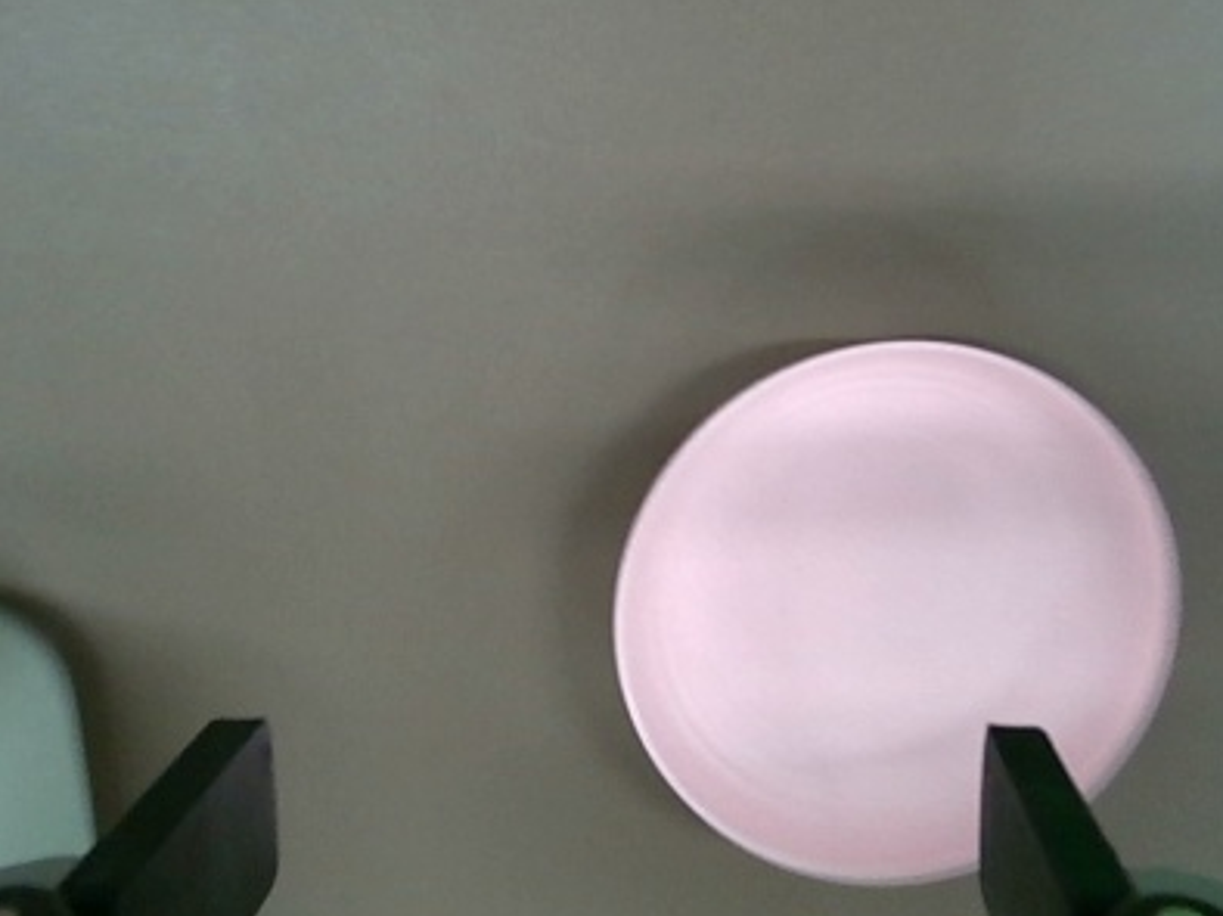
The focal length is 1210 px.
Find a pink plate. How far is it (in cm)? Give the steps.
Pixel: (901, 548)
Opposite edges: (652, 757), (1135, 458)
Size in pixels = sqrt((1135 - 652)^2 + (757 - 458)^2) = 568 px
Physical size ≈ 20.1 cm
Depth = focal length * physical size / size in pixels = 1210 * 20.1 / 568 = 42.8 cm
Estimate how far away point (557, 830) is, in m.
0.452
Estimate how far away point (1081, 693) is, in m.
0.445
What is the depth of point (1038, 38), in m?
0.416
